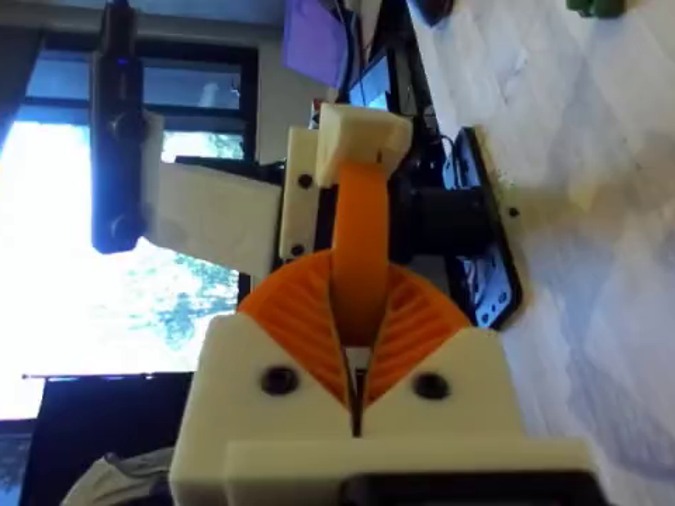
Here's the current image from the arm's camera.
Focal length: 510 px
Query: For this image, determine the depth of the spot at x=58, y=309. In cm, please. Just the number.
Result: 250.8
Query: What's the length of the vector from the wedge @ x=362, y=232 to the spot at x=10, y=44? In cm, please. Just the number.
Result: 363.5
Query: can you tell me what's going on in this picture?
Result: it's a sideways view past a white gripper with ribbed orange fingers, with a black and white robot arm standing on a pale surface and bright windows behind it.
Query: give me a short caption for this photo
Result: sideways wrist-cam view of a robot workspace
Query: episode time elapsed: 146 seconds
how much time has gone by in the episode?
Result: 146 seconds have gone by.
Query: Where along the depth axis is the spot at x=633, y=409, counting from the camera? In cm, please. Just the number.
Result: 28.5
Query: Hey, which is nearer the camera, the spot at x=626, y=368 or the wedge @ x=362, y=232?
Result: wedge @ x=362, y=232
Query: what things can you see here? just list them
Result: orange and white gripper, another robot arm, pale tabletop, windows, a screen, something green
